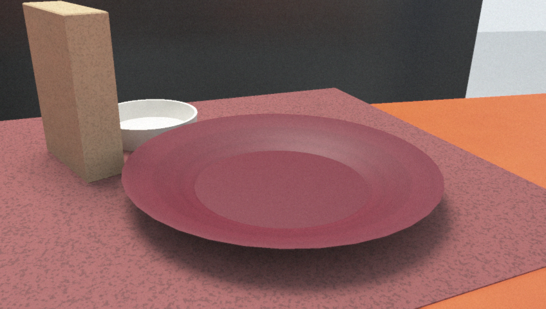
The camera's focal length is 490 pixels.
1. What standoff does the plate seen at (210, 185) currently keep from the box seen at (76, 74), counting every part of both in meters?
0.010
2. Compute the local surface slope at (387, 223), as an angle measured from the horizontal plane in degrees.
20
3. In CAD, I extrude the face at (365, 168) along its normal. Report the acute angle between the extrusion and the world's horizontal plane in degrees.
67
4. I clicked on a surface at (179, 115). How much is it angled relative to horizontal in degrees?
76
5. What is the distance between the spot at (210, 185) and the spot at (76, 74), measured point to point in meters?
0.099
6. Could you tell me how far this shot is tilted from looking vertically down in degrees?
67
